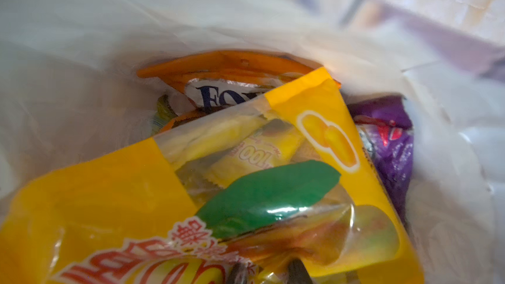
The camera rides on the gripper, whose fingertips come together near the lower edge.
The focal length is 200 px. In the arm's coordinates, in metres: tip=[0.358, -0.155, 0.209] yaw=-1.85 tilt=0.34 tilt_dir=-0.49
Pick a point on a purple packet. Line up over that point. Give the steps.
Purple packet: pixel (383, 122)
Going straight down, the gripper lands at: (264, 276)
Error right in the picture ≈ 0.075 m
Error up in the picture ≈ 0.069 m
Picture right, in the arm's axes = (cos(yaw), sin(yaw)) = (cos(-1.85), sin(-1.85)) = (-0.276, -0.961)
Picture up, in the arm's axes = (-sin(yaw), cos(yaw)) = (0.961, -0.276)
Move = error right · picture right + error up · picture up = 0.075 · (-0.276, -0.961) + 0.069 · (0.961, -0.276) = (0.046, -0.091) m
New position = tip + move = (0.358, -0.155) + (0.046, -0.091) = (0.404, -0.246) m
Distance to move = √(0.046² + (-0.091)²) = 0.102 m
Lined up to begin with (within 0.02 m)? 0.102 ≥ 0.02, so no
